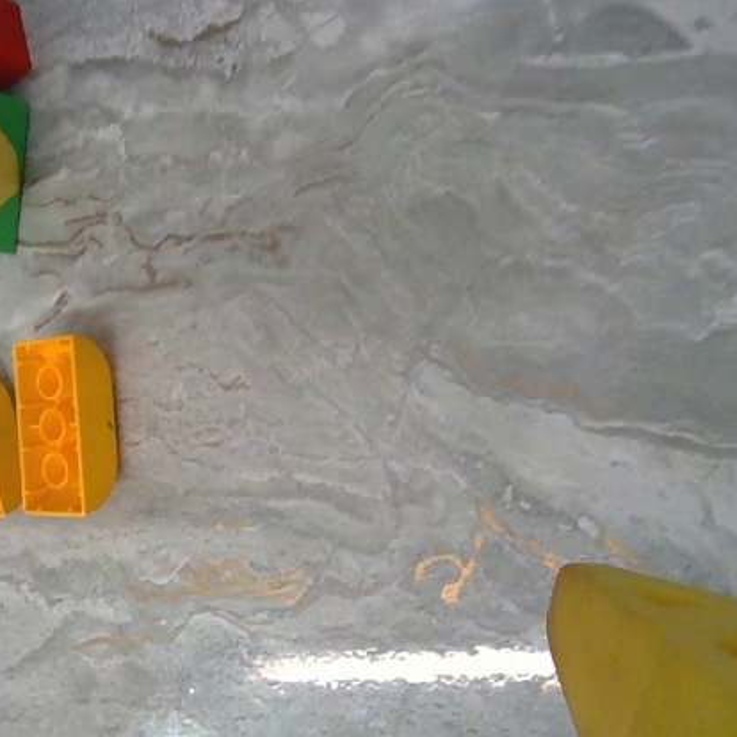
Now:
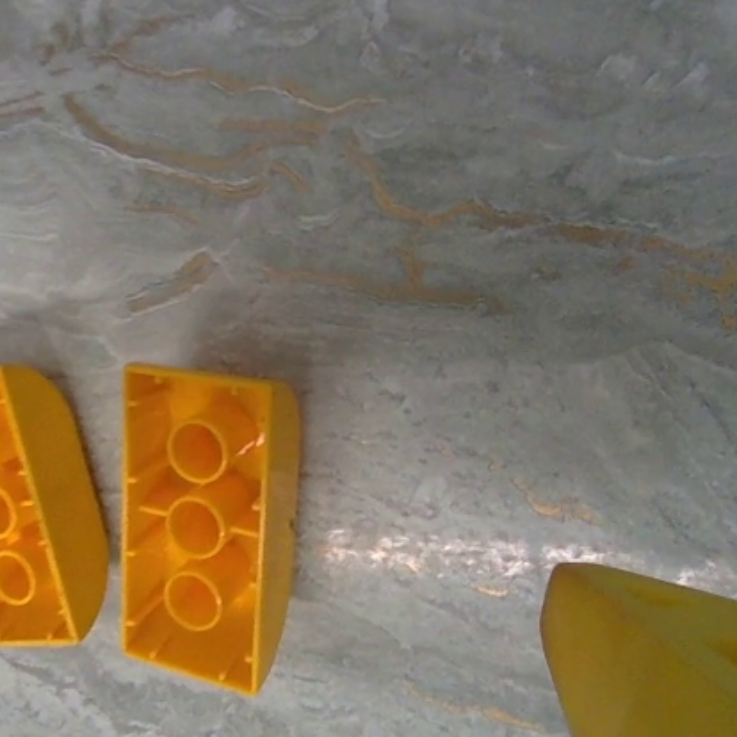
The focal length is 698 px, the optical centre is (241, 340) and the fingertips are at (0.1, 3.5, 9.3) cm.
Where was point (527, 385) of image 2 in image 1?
[208, 320]
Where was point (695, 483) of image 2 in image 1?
[286, 352]
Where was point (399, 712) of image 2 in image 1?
[185, 538]
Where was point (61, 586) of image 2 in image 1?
out of view
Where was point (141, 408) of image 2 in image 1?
[24, 365]
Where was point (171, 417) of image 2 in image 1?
[37, 367]
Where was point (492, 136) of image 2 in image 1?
[173, 200]
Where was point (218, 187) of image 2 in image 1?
[68, 254]
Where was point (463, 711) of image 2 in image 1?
[214, 526]
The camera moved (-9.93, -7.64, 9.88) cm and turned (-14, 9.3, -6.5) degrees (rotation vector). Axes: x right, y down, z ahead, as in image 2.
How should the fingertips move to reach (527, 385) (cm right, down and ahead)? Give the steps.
Same point in image 1: (208, 320)
Lens distortion: small
Without the rotation = (208, 320) rotated by (14, -9.3, 6.5) degrees = (101, 132)
Parallax in x = 101 - 527 = -426 px
Pixels from centre = 101 - 241 = -140 px
Depth = (focal length × move right - pixels from centre × move ahead) / parallax = (698 × (-9.93) - (-140) × 9.88) / (-426) = (-6931.14 - (-1383.2)) / (-426) = -5547.94 / (-426) = 13.0 cm
Right of the camera = (x - centre x) × depth / focal length = (527 - 241) × 13.0 / 698 = 5.3 cm
Down from the camera = (y - centre y) × depth / focal length = (385 - 340) × 13.0 / 698 = 0.8 cm
From the fingertips = (right, down, depth) - fingertips = (5.3, 0.8, 13.0) - (0.1, 3.5, 9.3) = (5.2, -2.7, 3.7) cm
Is that point where the fingertips would close? no
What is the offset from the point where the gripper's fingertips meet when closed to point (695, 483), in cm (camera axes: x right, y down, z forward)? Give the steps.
Same point in image 1: (286, 352)
Lens distortion: small
Without the rotation = (286, 352) rotated by (14, -9.3, 6.5) degrees = (180, 177)
Parallax in x = 180 - 695 = -515 px
Pixels from centre = 180 - 241 = -61 px
Depth = (focal length × move right - pixels from centre × move ahead) / parallax = (698 × (-9.93) - (-61) × 9.88) / (-515) = (-6931.14 - (-602.68)) / (-515) = -6328.46 / (-515) = 12.3 cm
Right of the camera = (x - centre x) × depth / focal length = (695 - 241) × 12.3 / 698 = 8.0 cm
Down from the camera = (y - centre y) × depth / focal length = (483 - 340) × 12.3 / 698 = 2.5 cm
From the fingertips = (right, down, depth) - fingertips = (8.0, 2.5, 12.3) - (0.1, 3.5, 9.3) = (7.9, -1.0, 3.0) cm
Is that point where the fingertips would close? no
